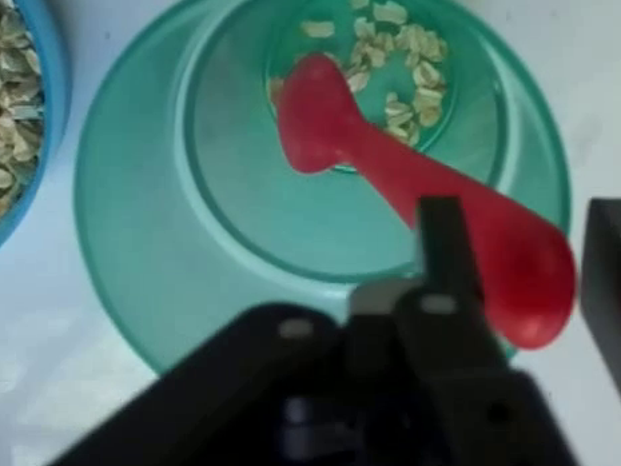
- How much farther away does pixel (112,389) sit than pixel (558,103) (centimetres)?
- 5.0 cm
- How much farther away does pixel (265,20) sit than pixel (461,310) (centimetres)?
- 15.6 cm
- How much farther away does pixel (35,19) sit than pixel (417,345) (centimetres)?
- 14.7 cm
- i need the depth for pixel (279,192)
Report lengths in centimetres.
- 30.3 cm
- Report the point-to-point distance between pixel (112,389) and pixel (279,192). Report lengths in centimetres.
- 10.2 cm
